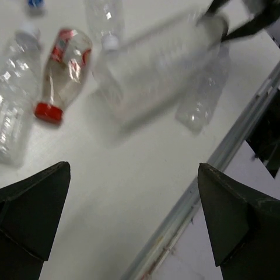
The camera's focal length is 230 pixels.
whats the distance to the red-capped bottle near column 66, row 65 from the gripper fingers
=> About 26.7 centimeters
